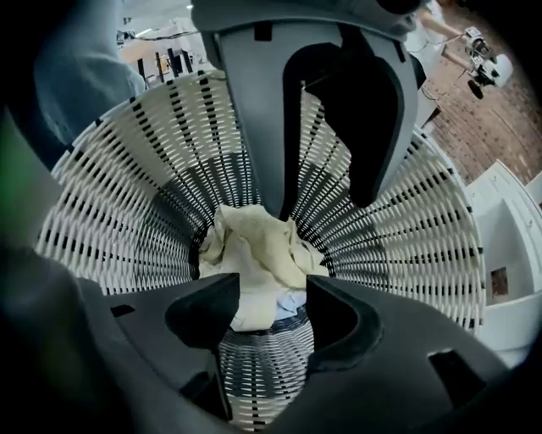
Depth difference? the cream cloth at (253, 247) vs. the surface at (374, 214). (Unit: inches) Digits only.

4.0

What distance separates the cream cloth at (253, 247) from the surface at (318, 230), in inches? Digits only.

6.4

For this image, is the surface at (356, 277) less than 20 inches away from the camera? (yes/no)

yes

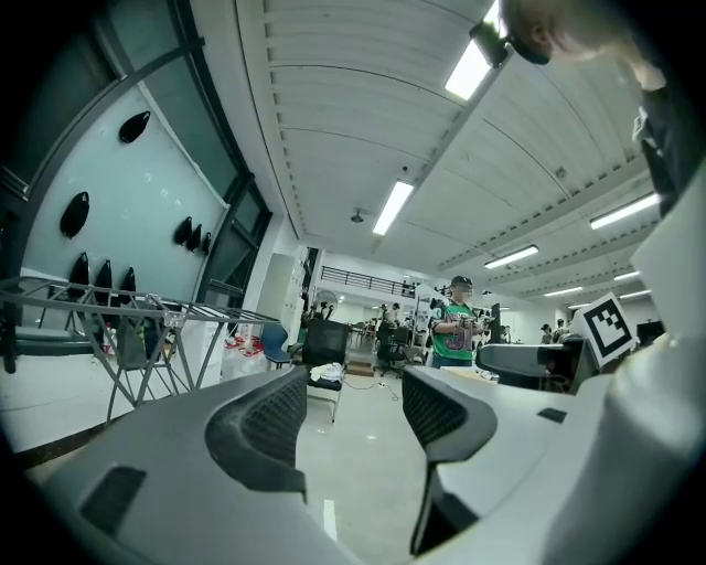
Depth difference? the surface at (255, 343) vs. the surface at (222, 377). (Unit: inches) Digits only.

19.8

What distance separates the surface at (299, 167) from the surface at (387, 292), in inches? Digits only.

136.4

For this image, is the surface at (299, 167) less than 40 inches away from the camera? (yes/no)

no

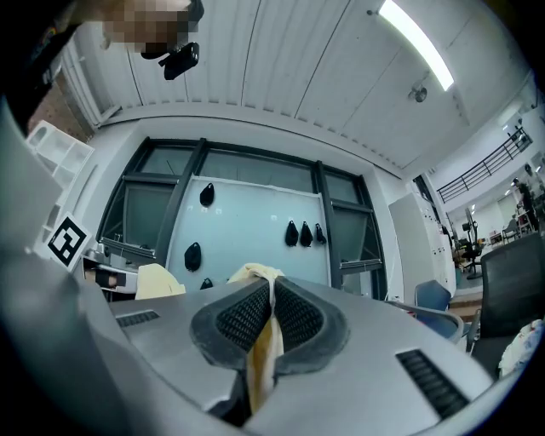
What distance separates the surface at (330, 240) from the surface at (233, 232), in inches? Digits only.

41.0

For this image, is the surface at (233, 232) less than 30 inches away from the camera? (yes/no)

no

